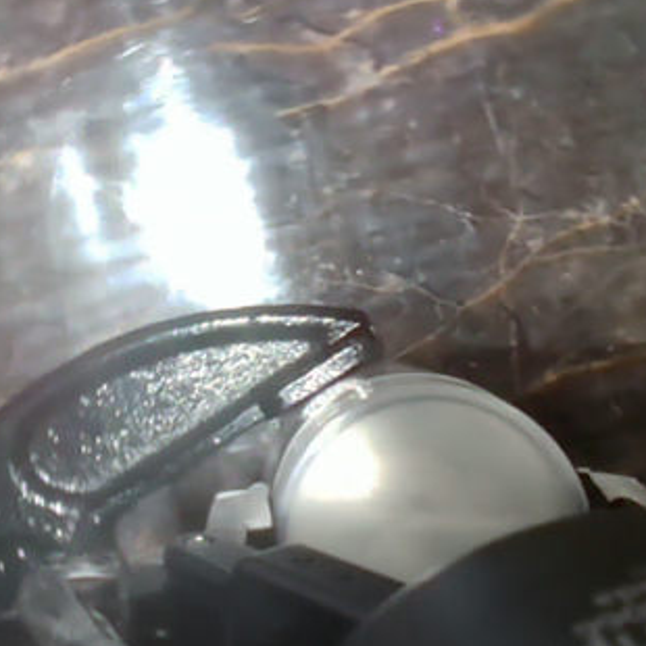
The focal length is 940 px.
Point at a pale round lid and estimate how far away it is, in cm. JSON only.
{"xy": [428, 469], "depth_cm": 20.4}
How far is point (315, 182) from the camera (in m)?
0.271
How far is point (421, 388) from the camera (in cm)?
20.7
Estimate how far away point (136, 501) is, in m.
0.261
